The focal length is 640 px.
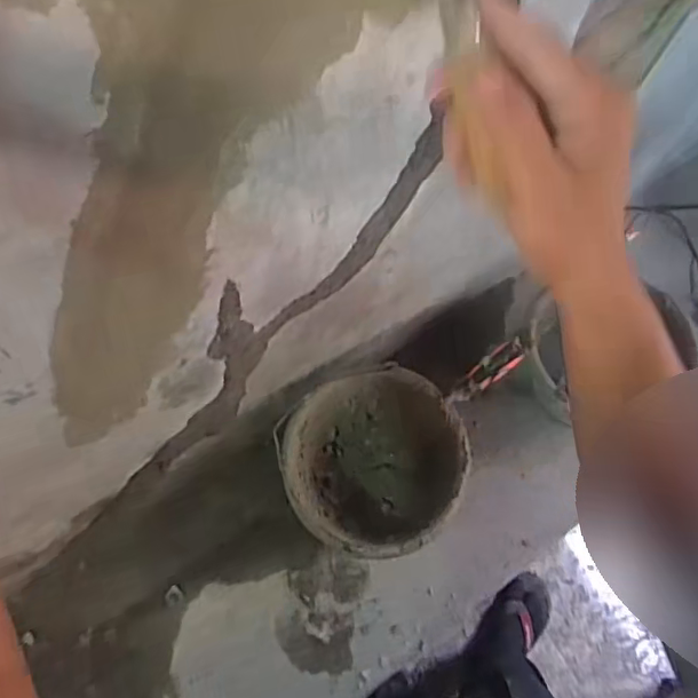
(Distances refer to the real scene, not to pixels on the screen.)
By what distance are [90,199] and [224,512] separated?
670 millimetres

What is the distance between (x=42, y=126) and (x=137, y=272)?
0.542ft

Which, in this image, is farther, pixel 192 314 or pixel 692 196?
pixel 692 196

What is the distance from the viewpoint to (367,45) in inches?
18.47

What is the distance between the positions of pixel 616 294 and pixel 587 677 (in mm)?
1373

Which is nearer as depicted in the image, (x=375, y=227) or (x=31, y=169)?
(x=31, y=169)

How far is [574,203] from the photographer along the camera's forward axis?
1.048 feet

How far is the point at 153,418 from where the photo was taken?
2.499 ft

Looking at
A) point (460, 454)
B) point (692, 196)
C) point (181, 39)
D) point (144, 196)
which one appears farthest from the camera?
point (692, 196)

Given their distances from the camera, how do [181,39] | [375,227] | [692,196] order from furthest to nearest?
[692,196] → [375,227] → [181,39]

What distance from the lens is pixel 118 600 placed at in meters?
0.96

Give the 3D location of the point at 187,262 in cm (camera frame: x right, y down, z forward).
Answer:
(-14.2, -7.6, 55.6)

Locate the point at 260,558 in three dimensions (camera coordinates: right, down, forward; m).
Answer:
(-0.137, 0.324, 0.982)

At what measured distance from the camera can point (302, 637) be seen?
3.061 feet

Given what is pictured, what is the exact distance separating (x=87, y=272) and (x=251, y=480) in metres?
0.59

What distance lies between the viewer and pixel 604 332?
1.155 ft

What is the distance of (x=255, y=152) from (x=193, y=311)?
0.651 feet

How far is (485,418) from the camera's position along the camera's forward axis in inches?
41.03

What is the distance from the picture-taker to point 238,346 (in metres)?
0.76

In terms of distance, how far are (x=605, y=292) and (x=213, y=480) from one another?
797 millimetres

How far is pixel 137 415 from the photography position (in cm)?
73.4

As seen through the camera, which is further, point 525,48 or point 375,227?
point 375,227

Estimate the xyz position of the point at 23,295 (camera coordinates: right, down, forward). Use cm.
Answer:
(-24.7, -4.0, 48.3)
